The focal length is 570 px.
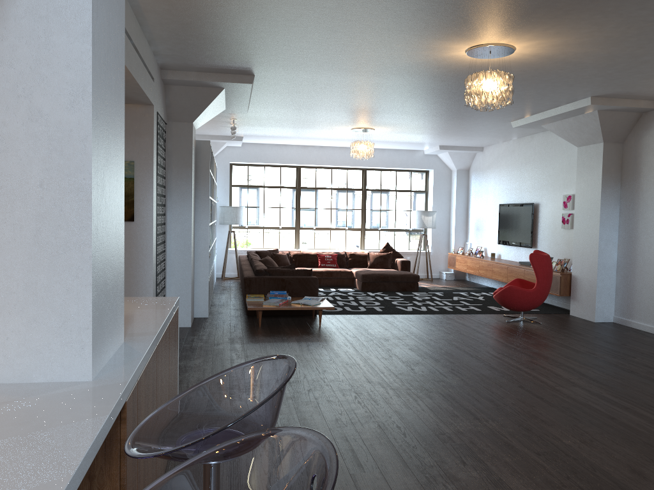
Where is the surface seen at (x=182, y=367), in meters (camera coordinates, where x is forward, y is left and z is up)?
(5.25, 1.33, -1.14)

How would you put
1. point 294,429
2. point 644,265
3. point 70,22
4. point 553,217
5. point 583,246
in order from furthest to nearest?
point 553,217 > point 583,246 > point 644,265 > point 70,22 > point 294,429

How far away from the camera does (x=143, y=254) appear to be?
5726 mm

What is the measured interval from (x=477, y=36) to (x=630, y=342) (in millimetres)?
4251

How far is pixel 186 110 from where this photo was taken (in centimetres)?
682

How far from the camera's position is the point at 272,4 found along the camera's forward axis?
419 centimetres

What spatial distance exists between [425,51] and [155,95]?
2.73 meters

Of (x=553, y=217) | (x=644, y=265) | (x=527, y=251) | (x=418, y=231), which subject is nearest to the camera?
(x=644, y=265)

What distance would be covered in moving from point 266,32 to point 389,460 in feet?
11.6

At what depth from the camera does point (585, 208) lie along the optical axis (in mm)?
8291

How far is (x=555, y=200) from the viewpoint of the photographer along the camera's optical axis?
9.59m

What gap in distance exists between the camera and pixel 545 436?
12.4 feet

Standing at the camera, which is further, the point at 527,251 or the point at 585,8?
the point at 527,251

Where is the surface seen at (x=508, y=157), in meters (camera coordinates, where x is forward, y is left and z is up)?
(11.23, -3.60, 1.74)

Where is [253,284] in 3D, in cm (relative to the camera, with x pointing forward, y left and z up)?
(790, 102, -55)

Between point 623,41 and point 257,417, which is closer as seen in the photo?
point 257,417

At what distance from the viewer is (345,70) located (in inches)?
238

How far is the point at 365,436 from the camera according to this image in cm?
371

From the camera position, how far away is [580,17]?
4312mm

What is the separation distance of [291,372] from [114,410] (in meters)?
0.57

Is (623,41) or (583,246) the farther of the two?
(583,246)

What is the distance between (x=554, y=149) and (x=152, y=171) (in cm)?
693

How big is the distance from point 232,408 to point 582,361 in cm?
499
